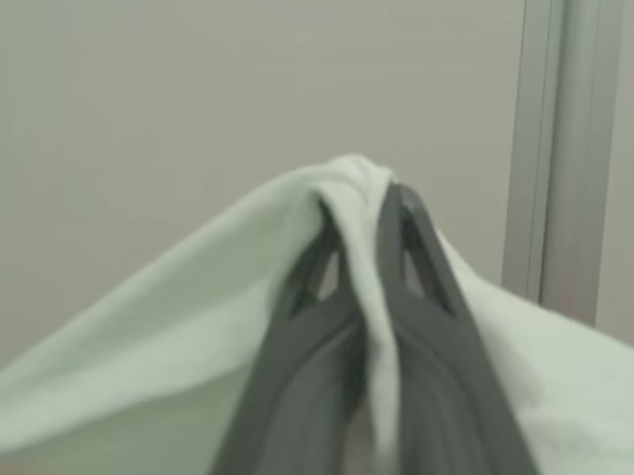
I'd like the distance from the camera to the surface at (29, 197). (Unit: cm)

38.2 cm

How much distance separates the camera from the surface at (484, 119), in cm?

42.3 cm

Is the surface at (98, 276) nearer than 90 cm to the camera or not?

yes

What's the distance to the surface at (503, 23) from the camera position, in cm?

42.0 cm

